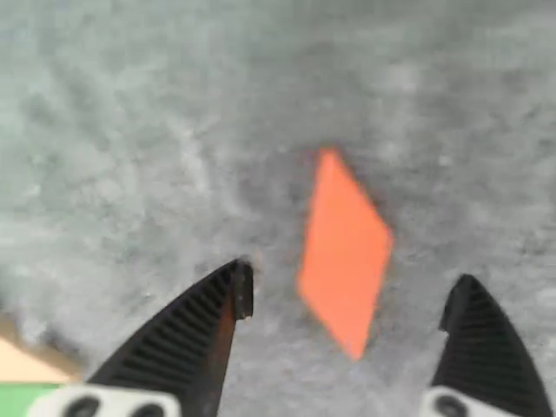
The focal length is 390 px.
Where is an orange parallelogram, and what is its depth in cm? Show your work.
Location: (345, 252)
Opposite edges: (305, 247), (388, 262)
Size in the image = sqrt((388 - 305)^2 + (262 - 247)^2) = 84 px
True size ≈ 3.0 cm
Distance = focal length * true size / size in the image = 390 * 3.0 / 84 = 13.9 cm
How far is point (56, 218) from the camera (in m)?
0.137
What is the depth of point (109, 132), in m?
0.125
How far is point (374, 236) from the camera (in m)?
0.135
